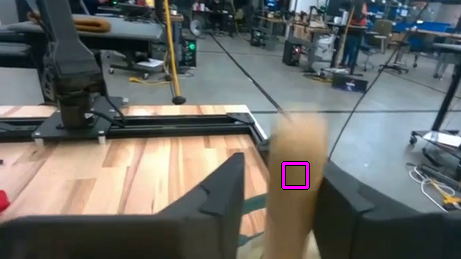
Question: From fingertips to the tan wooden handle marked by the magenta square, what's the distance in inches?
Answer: 1.1

